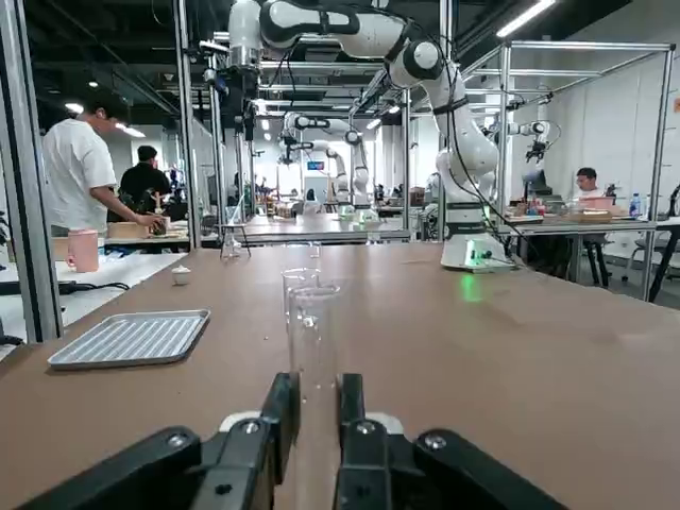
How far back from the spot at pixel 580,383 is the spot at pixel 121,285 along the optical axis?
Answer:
That's about 635 mm.
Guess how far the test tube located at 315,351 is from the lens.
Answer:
Approximately 144 mm.
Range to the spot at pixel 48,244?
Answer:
That's 691 mm.
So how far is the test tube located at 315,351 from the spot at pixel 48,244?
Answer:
Approximately 735 mm.
